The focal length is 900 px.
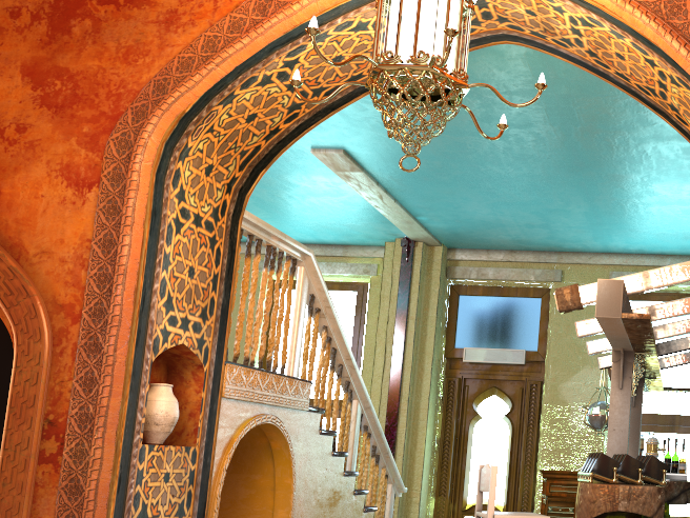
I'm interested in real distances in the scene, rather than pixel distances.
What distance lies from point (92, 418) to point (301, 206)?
21.8ft

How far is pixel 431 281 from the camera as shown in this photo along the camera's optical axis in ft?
43.1

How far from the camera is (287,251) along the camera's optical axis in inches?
314

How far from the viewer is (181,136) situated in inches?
245

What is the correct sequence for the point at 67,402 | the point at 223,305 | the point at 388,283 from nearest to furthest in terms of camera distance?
the point at 67,402 < the point at 223,305 < the point at 388,283

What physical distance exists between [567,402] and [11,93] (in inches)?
326

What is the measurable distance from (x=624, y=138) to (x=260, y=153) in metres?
3.41

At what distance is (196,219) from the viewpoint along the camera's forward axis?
6.53m

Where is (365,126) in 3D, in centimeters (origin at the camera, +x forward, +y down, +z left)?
(901, -124, -19)

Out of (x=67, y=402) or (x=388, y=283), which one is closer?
(x=67, y=402)

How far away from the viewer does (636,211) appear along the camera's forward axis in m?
10.4

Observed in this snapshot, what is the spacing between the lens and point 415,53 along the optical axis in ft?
14.4

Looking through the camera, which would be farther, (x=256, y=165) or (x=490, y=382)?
(x=490, y=382)

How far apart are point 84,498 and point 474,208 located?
21.8 ft

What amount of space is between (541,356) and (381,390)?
2.30 m

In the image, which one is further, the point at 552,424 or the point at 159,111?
the point at 552,424

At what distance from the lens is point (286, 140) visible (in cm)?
702

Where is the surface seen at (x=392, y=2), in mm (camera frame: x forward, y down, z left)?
(4484, -1194, -218)

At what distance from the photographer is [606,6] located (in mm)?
5279

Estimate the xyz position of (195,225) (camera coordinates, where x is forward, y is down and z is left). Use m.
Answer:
(6.52, -0.20, 0.94)

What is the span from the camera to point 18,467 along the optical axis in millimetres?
5854

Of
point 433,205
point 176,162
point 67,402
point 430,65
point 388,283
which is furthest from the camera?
point 388,283

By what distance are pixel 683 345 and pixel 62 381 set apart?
19.8 ft
